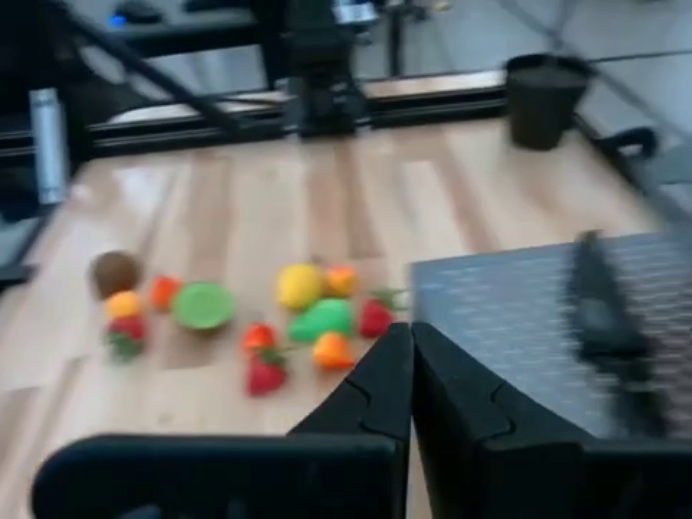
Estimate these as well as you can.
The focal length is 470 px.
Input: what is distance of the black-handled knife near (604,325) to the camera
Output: Close to 234 mm.
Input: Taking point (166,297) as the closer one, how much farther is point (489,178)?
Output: Point (489,178) is 145 mm farther back.
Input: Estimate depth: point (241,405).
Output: Point (241,405) sits about 386 mm away.
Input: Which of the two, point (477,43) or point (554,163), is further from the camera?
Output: Point (477,43).
